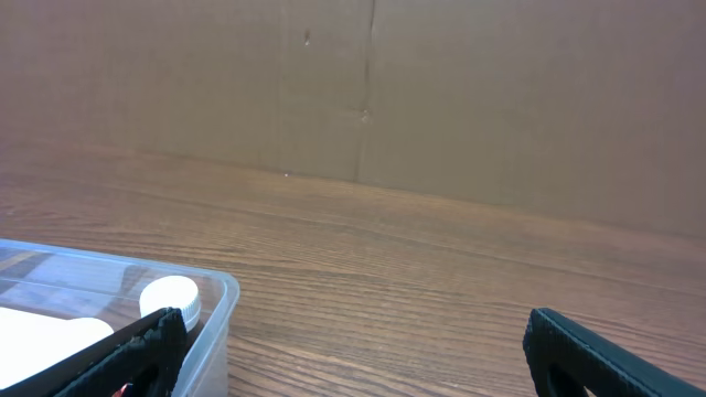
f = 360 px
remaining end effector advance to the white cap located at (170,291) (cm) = 8.9
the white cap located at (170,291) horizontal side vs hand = left
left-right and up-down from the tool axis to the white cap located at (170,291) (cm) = 10.2 to the left; 6.2 down
